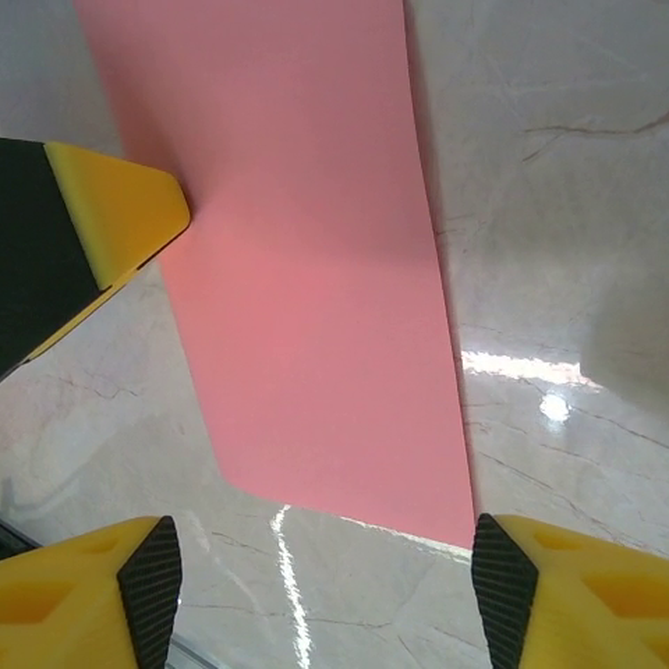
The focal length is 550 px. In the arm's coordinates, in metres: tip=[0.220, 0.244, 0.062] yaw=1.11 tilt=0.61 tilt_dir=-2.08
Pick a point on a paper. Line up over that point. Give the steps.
Paper: at (310, 278)
Spot straight below the gripper: (451, 404)
Gap right in the picture ≈ -0.041 m
Gap up in the picture ≈ 0.024 m
Picture right, in the arm's axes = (cos(yaw), sin(yaw)) = (cos(1.11), sin(1.11)) = (0.445, 0.896)
Picture up, in the arm's axes = (-sin(yaw), cos(yaw)) = (-0.896, 0.445)
Move = gap right × picture right + gap up × picture up = -0.041 × (0.445, 0.896) + 0.024 × (-0.896, 0.445) = (-0.040, -0.026) m
Target = tip + move = (0.220, 0.244) + (-0.040, -0.026) = (0.180, 0.218) m
Length of the move = √((-0.040)² + (-0.026)²) = 0.048 m
Lined up to begin with (within 0.02 m)? 0.048 ≥ 0.02, so no
